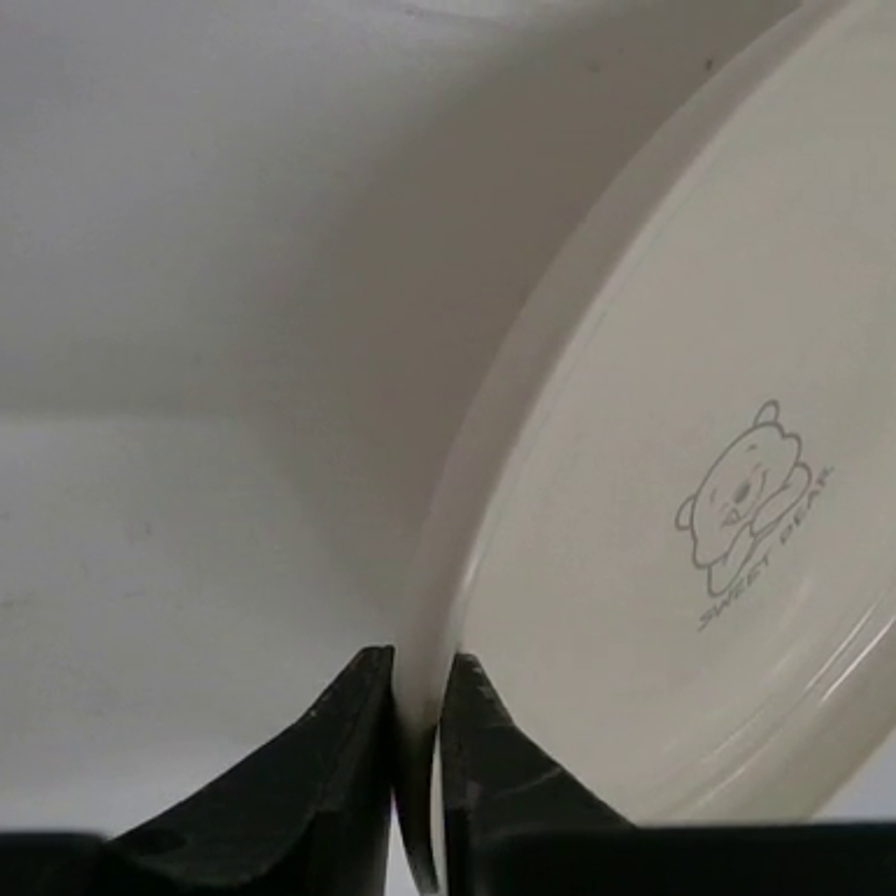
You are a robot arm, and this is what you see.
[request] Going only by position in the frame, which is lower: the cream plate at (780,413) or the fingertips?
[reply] the fingertips
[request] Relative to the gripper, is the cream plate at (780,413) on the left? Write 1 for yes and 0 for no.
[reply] 0
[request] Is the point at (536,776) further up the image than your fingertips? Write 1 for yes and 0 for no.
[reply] 0
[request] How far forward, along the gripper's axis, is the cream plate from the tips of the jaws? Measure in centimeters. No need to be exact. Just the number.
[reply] 6
